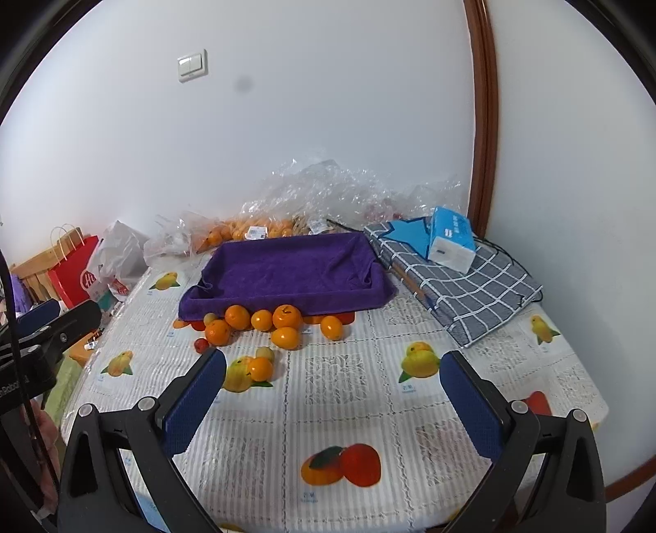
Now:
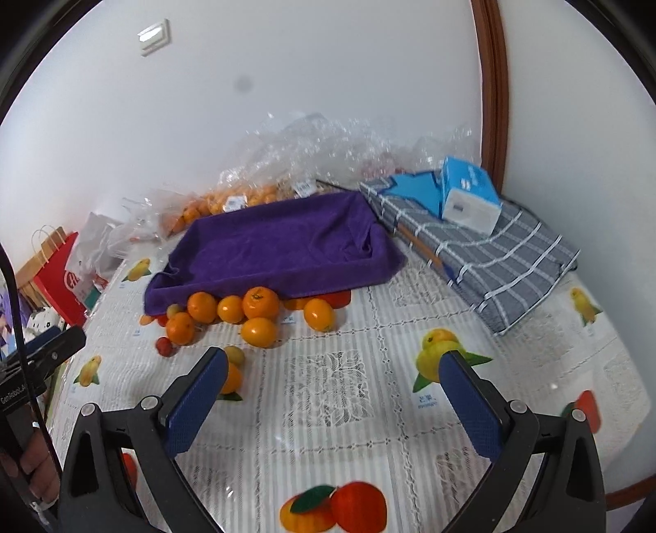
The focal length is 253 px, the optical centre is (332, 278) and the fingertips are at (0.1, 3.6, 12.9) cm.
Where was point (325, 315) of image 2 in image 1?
[337, 328]
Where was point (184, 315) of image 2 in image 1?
[222, 322]
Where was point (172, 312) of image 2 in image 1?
[209, 319]
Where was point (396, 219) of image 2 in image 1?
[391, 259]
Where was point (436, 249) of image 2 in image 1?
[420, 284]
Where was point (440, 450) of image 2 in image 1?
[418, 423]
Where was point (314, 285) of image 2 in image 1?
[327, 306]
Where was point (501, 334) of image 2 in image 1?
[466, 347]
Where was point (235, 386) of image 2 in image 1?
[266, 376]
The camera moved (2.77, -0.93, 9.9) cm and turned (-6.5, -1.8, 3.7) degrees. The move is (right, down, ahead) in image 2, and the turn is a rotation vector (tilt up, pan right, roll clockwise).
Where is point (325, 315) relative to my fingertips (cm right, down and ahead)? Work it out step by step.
Same point in image 1: (337, 328)
Lens distortion: small
Without the rotation = (337, 328) rotated by (6.5, 1.8, -3.7) degrees = (347, 298)
Parallax in x = 347 - 325 = 22 px
Pixels from centre = 347 - 332 = 15 px
Depth = (focal length * move right - pixels from centre * move ahead) / parallax = (253 * 2.77 - 15 * 9.9) / 22 = (700.81 - 148.5) / 22 = 552.31 / 22 = 25.1 cm
Right of the camera = (x - centre x) * depth / focal length = (325 - 332) * 25.1 / 253 = -0.7 cm
Down from the camera = (y - centre y) * depth / focal length = (315 - 278) * 25.1 / 253 = 3.7 cm
From the fingertips = (right, down, depth) - fingertips = (-0.7, 3.7, 25.1) - (0.1, 3.6, 12.9) = (-0.8, 0.1, 12.2) cm
Is that point where the fingertips would close? no
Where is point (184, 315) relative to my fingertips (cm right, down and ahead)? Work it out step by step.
Same point in image 1: (222, 322)
Lens distortion: too large to triangulate
Estimated depth: about 26.8 cm
Right of the camera: about -18.1 cm
Down from the camera: about 4.6 cm
From the fingertips = (right, down, depth) - fingertips = (-18.1, 4.6, 26.8) - (0.1, 3.6, 12.9) = (-18.2, 1.0, 13.9) cm
Is that point where the fingertips would close? no
